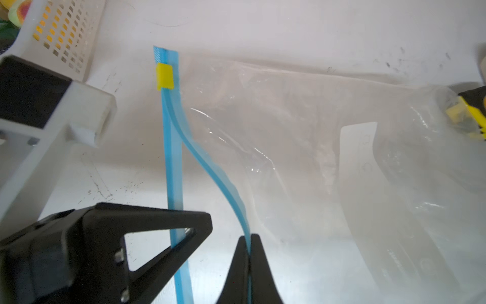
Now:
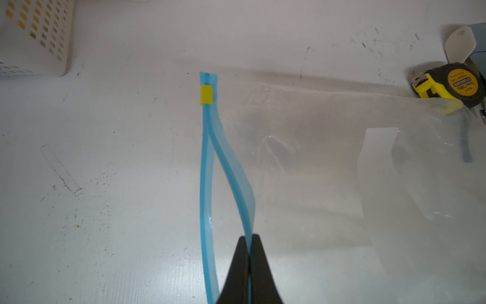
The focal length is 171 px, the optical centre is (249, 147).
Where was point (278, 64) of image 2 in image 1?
[298, 84]
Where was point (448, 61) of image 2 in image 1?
[484, 83]
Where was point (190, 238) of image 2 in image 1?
[206, 251]
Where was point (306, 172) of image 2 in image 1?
[324, 193]
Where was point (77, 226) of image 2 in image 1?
hidden
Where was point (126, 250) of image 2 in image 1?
[147, 256]
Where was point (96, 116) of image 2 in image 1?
[128, 129]
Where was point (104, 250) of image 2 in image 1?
[128, 254]
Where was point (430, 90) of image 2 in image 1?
[462, 113]
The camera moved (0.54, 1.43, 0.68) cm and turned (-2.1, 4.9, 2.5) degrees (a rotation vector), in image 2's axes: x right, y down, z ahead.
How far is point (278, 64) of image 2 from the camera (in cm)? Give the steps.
Same point in image 1: (298, 84)
Lens distortion: small, but non-square pixels can throw off triangulation
Estimated depth ≈ 27.7 cm
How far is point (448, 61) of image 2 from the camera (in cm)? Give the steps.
Same point in image 1: (484, 83)
Lens distortion: small, but non-square pixels can throw off triangulation
Estimated depth ≈ 28.6 cm
